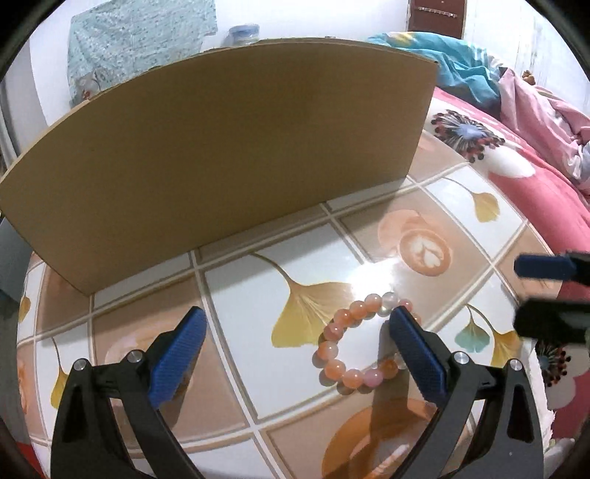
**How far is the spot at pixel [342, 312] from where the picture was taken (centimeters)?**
11.2 cm

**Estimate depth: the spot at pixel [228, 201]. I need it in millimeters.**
123 mm

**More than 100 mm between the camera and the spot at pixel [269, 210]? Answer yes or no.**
yes

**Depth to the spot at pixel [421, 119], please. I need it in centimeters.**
13.4 cm

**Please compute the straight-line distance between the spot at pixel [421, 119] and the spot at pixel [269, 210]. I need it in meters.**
0.135 m

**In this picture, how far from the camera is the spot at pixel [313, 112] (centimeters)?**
9.9 cm

